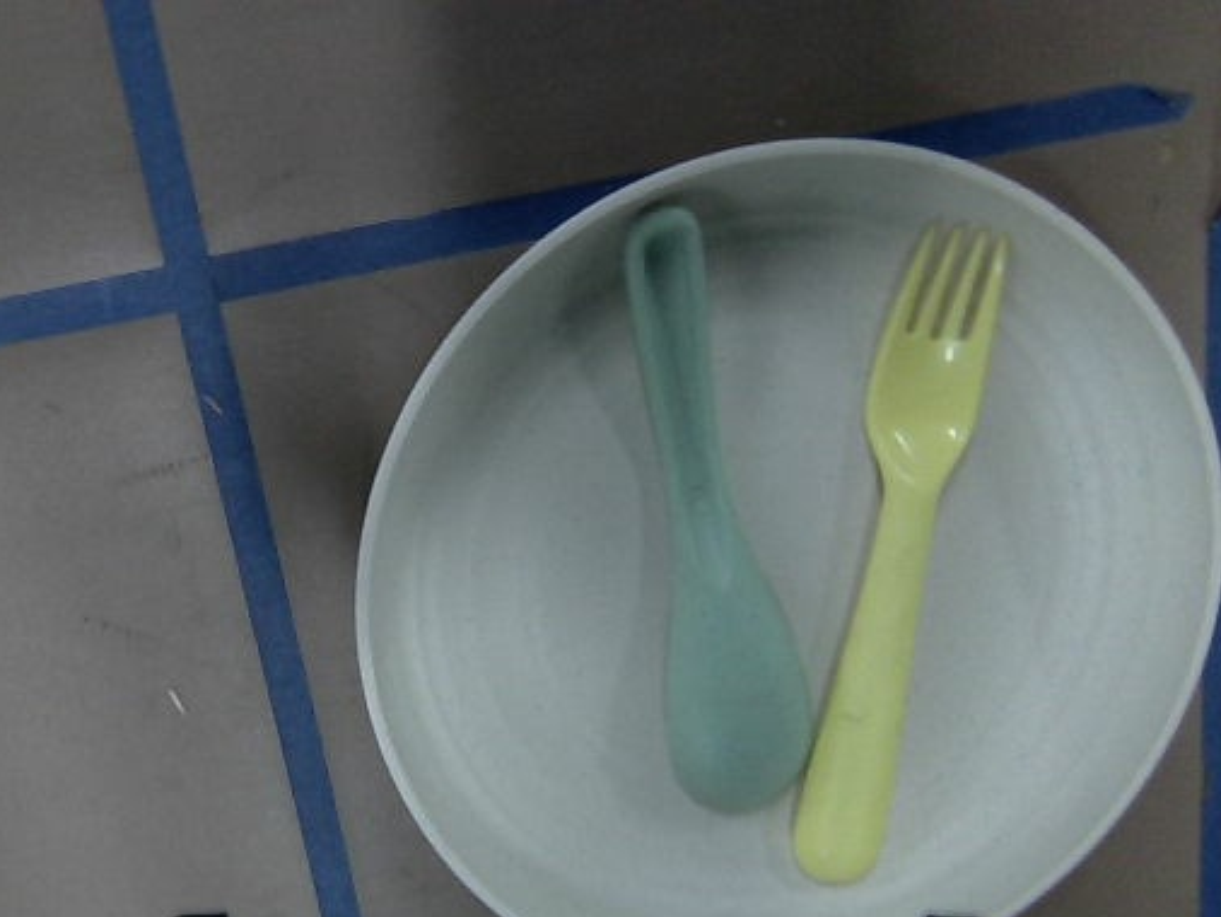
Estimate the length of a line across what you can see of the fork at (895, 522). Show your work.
Physical size ≈ 16.1 cm
Edges: (817, 880), (961, 227)
Size in the image = √((961 - 817)² + (880 - 227)²) = 669 px
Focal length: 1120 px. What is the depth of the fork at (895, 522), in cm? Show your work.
Distance from the camera = focal length × physical size / size in the image = 1120 × 16.1 / 669 = 27.0 cm
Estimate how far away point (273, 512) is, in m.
0.26
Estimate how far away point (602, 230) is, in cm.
23.1
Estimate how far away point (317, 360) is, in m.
0.26
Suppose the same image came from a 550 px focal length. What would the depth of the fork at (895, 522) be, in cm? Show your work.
Distance from the camera = focal length × physical size / size in the image = 550 × 16.1 / 669 = 13.2 cm
